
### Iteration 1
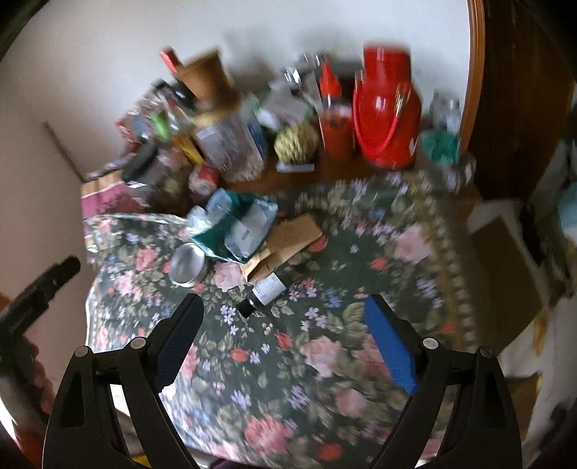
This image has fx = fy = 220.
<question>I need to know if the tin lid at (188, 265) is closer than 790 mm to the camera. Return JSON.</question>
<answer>{"result": true}</answer>
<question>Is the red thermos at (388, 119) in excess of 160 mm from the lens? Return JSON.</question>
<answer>{"result": true}</answer>
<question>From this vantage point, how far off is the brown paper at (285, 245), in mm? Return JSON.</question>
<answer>{"result_mm": 296}</answer>
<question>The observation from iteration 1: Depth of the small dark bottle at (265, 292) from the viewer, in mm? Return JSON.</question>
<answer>{"result_mm": 255}</answer>

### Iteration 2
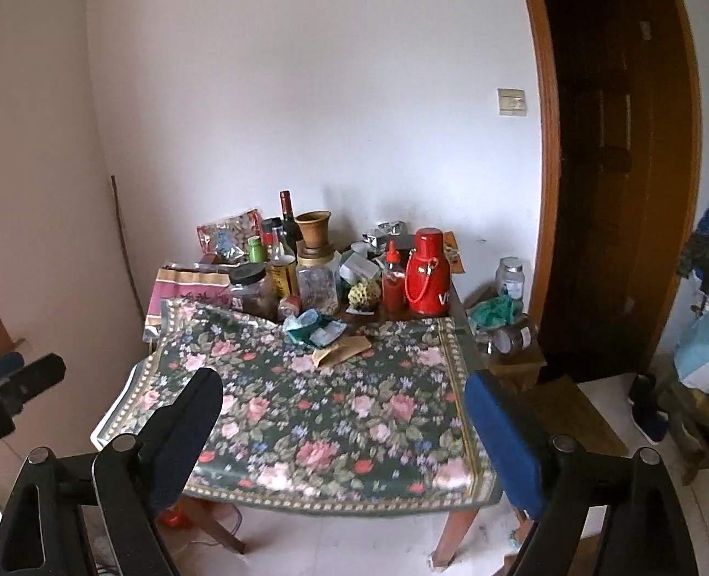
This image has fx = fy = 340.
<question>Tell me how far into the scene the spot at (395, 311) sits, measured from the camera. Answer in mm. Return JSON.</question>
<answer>{"result_mm": 805}</answer>
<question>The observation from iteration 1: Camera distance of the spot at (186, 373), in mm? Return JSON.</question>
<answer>{"result_mm": 261}</answer>
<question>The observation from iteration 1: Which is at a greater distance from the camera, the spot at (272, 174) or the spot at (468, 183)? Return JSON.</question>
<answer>{"result": "spot at (468, 183)"}</answer>
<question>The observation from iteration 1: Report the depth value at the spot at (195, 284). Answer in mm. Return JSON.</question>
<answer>{"result_mm": 316}</answer>
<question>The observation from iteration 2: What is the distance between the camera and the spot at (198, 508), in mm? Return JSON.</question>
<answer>{"result_mm": 688}</answer>
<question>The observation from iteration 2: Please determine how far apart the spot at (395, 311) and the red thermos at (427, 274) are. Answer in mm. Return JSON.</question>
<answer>{"result_mm": 140}</answer>
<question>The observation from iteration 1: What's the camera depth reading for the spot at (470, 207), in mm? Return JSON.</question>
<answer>{"result_mm": 518}</answer>
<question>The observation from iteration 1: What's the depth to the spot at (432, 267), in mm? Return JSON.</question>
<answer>{"result_mm": 232}</answer>
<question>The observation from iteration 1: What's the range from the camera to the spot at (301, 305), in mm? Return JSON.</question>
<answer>{"result_mm": 258}</answer>
